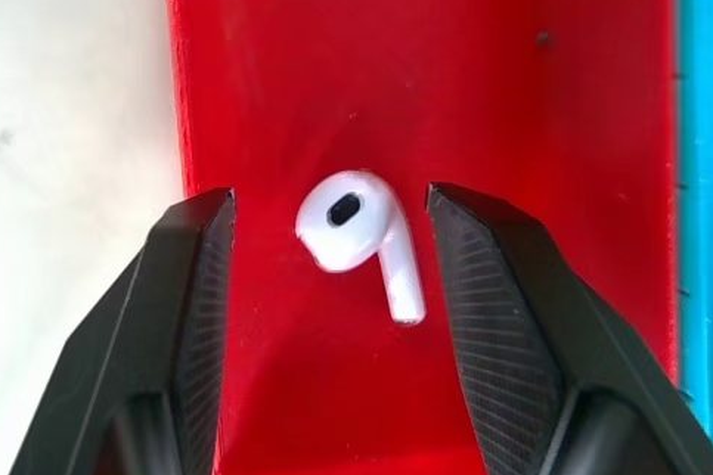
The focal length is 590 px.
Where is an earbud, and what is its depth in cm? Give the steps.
Position in the image: (352, 220)
Endpoints: (322, 183), (422, 318)
Size in pixels = √((422 - 322)² + (318 - 183)²) = 168 px
Actual size ≈ 3.1 cm
Depth = focal length × actual size / size in pixels = 590 × 3.1 / 168 = 10.9 cm
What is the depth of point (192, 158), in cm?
11.5
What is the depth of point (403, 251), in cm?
11.1
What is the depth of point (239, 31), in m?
0.115
